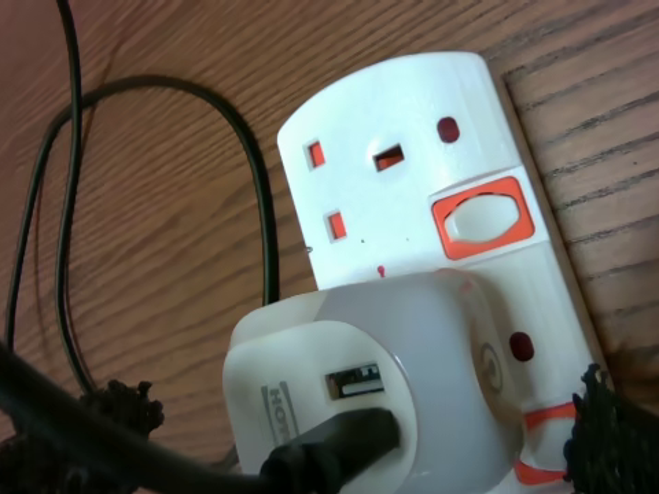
Tell me the distance from the camera to point [220, 306].
=> 20.0 centimetres.
quick q: point [153, 198] farther from cam than point [431, 137]? Reply YES or NO.
=> YES.
Guess how far point [427, 424] is from the lens.
=> 7.8 centimetres.
Kindly provide the distance between point [625, 273] and point [153, 198].
=> 20.2 centimetres.
